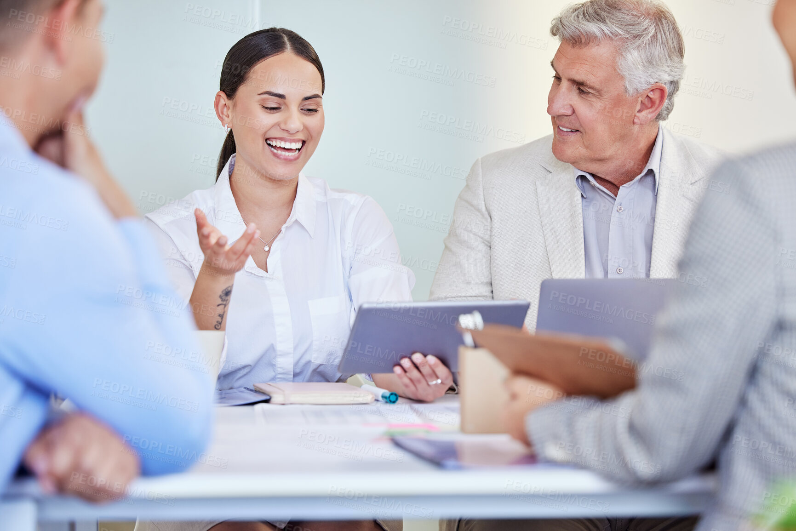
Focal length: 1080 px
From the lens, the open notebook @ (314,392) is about 1.4 m away.
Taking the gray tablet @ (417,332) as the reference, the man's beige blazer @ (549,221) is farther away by 0.4 m.
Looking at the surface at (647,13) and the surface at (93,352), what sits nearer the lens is the surface at (93,352).
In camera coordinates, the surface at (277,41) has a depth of 1.8 m.
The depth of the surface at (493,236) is 1.8 m.
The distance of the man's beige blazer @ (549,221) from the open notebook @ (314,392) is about 0.6 m.
